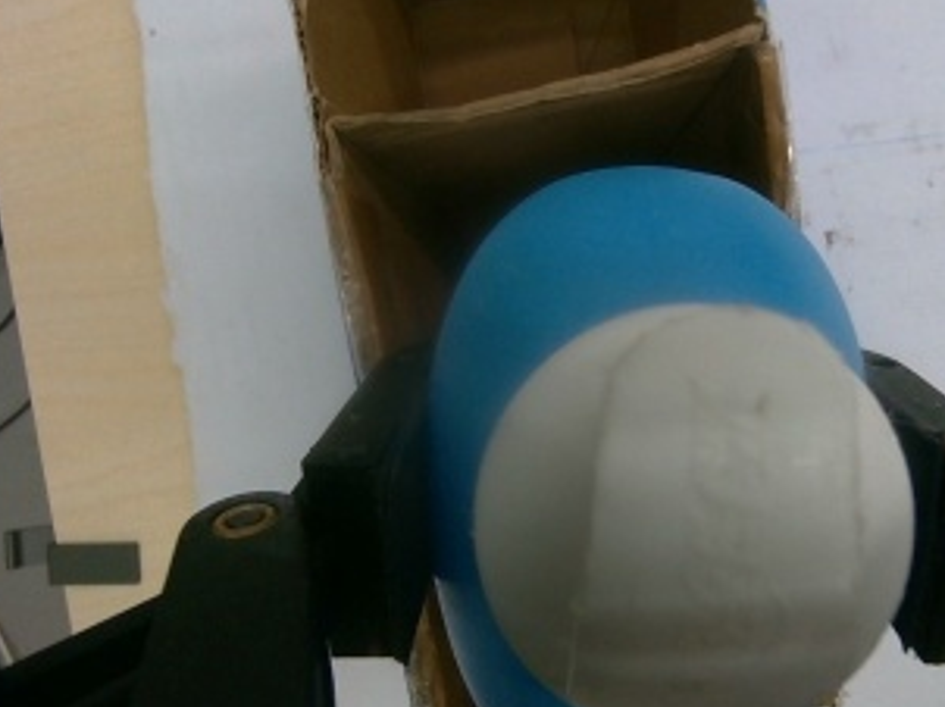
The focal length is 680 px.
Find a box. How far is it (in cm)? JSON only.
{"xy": [449, 114], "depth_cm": 14.4}
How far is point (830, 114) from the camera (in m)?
0.306
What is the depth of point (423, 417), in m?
0.084
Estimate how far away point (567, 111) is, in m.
0.155
